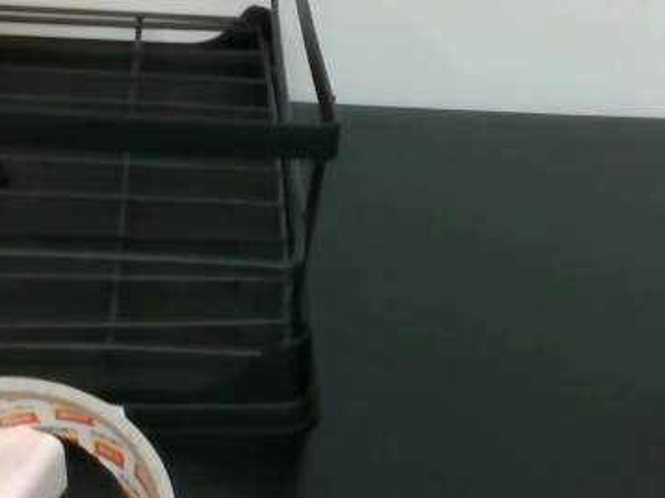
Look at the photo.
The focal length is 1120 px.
Query: What's the 3D distance the surface at (634, 84) to the surface at (93, 4)? Tell me briefly.
Result: ~33.7 cm
Query: Need to know the nearer one: the surface at (391, 465) or the surface at (322, 2). Answer in a sentence.
Result: It's the surface at (391, 465).
Query: Tell which is farther away: the surface at (511, 476) or the surface at (634, 84). Answer in a sentence.
Result: The surface at (634, 84) is the farther one.
